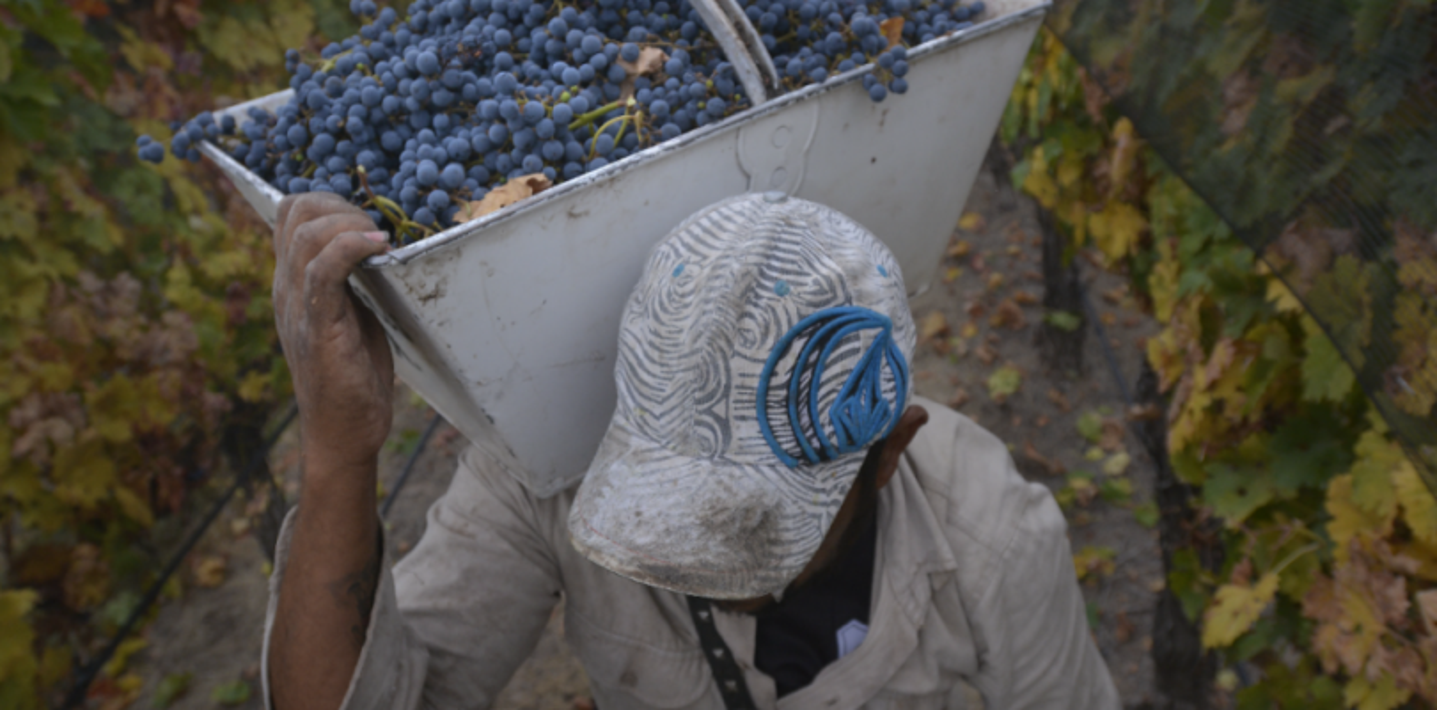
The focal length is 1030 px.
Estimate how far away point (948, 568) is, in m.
0.835
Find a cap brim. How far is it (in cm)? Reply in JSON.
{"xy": [705, 517], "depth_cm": 63.4}
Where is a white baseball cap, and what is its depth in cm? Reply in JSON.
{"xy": [744, 398], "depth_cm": 62.8}
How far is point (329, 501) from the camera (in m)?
0.714
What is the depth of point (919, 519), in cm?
85.3
